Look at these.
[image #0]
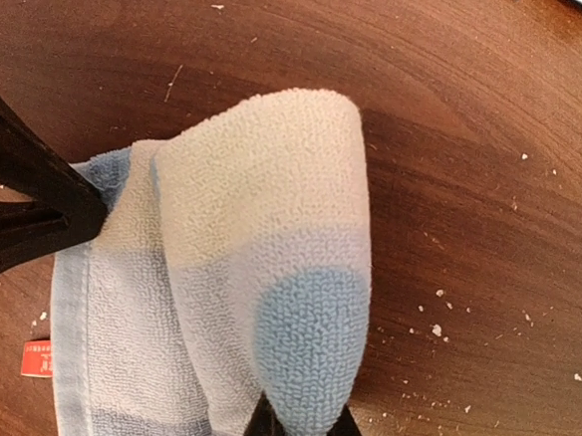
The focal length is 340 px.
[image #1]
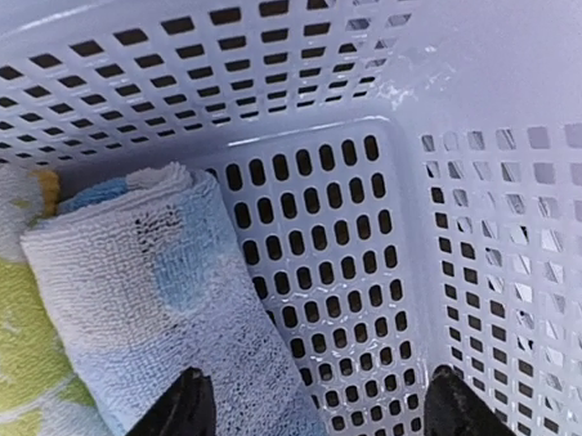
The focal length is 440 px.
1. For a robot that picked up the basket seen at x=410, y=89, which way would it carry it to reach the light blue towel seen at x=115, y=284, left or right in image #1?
left
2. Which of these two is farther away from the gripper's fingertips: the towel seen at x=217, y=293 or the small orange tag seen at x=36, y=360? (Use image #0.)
the small orange tag
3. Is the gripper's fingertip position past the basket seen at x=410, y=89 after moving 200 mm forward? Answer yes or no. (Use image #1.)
yes
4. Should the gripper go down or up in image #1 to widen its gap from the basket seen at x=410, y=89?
down
